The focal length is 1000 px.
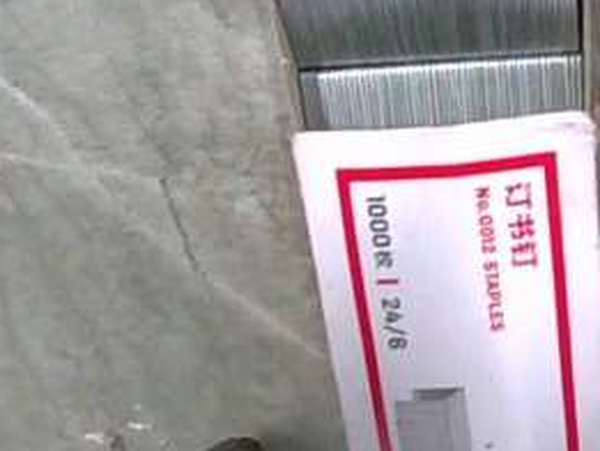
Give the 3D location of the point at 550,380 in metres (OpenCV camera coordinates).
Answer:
(0.032, 0.020, 0.123)

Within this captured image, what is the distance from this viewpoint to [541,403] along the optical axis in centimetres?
12.4

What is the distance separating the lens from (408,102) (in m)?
0.125

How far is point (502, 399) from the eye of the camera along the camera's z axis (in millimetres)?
124

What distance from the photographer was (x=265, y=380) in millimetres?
153

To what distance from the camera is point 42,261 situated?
15.5 centimetres

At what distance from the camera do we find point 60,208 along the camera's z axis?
15.1cm

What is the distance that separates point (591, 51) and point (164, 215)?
63 mm

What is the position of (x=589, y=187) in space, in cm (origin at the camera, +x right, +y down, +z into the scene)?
(3.5, -0.5, 11.7)

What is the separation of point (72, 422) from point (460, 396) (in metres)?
0.066

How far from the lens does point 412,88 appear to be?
0.125m

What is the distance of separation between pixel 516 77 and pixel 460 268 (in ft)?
0.079

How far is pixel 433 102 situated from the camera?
0.124 meters

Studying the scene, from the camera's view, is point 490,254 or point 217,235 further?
point 217,235

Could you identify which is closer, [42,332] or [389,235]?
[389,235]

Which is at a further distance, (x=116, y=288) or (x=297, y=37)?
(x=116, y=288)

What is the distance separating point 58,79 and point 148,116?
0.041 feet

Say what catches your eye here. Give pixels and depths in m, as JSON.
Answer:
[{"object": "white box", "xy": [477, 357], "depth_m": 0.123}, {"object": "staples", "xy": [431, 1], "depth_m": 0.121}]
